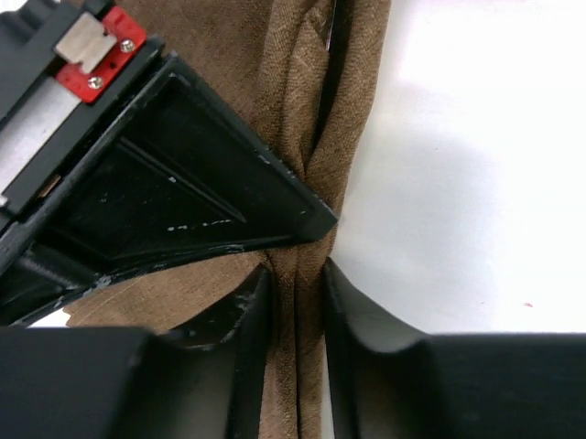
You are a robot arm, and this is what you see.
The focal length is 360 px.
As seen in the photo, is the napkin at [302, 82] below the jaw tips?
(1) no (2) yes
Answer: 1
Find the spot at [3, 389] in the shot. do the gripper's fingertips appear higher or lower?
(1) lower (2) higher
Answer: 2
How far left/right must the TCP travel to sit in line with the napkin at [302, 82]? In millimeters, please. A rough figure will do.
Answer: 3 mm right.
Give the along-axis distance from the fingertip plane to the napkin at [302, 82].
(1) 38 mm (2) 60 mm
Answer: 1
